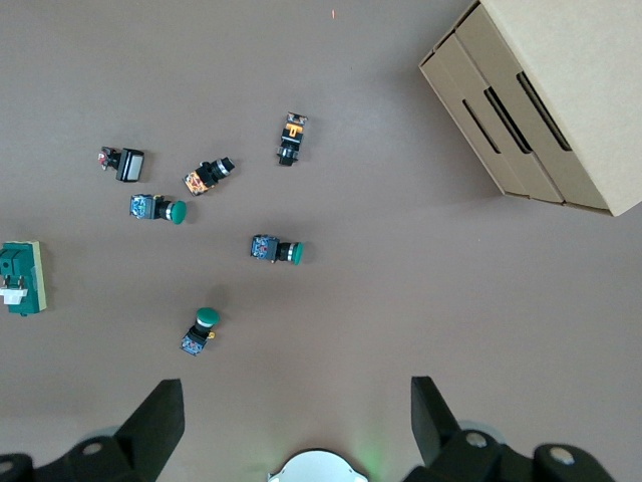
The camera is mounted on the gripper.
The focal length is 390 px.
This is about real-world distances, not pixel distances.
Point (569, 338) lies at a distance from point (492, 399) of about 17 centimeters.
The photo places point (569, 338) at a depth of 66 centimeters.
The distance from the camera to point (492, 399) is 69 centimeters.
